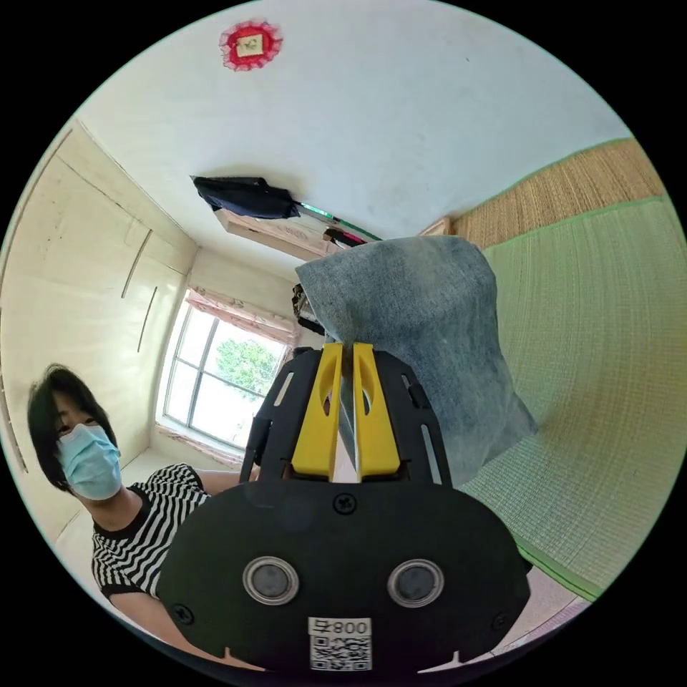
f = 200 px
Q1. Say which is more distant from the camera: point 526,340 or point 298,430.
A1. point 526,340

Q2. Say which is more distant from the camera: point 318,421 or point 501,469.
A2. point 501,469

Q3. Say which is more distant from the camera: point 515,290 or point 262,429.
A3. point 515,290

Q4. Where along the depth axis is point 411,441, counting from the camera? I need it in inches.
A4. 2.6

Q5. Say how far point 262,429 is from point 298,430. I need it in inches.
A5. 0.6

